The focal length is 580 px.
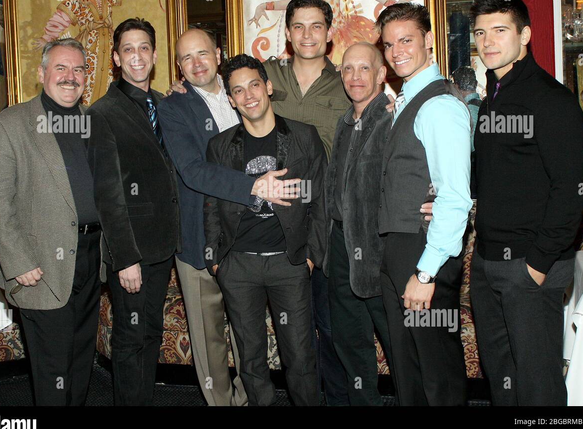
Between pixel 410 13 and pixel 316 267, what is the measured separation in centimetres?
124

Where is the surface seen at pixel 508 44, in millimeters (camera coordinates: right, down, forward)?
(811, -633, 2159)

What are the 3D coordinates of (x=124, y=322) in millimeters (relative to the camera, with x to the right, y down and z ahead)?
(-797, 516, 2748)

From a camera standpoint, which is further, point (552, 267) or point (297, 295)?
point (297, 295)

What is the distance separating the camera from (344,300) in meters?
2.76

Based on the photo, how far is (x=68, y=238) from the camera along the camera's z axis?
2593mm

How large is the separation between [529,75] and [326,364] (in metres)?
1.70

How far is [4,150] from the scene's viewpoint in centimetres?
250

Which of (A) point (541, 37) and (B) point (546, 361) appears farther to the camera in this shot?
(A) point (541, 37)

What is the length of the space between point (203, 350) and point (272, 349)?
2.63ft

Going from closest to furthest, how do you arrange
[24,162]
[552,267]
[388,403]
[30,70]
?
[552,267] < [24,162] < [388,403] < [30,70]

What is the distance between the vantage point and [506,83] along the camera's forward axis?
2187mm

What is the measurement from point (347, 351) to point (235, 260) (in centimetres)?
71

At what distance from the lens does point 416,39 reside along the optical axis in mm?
2315

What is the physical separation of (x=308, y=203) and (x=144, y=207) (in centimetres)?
78

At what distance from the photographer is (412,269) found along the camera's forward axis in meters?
2.25

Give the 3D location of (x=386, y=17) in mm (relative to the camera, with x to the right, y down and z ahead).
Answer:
(390, -807, 2358)

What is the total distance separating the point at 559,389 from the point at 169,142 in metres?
1.97

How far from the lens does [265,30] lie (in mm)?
4369

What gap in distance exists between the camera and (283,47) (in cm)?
434

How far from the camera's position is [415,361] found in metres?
2.37

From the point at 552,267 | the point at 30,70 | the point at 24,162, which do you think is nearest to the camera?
the point at 552,267
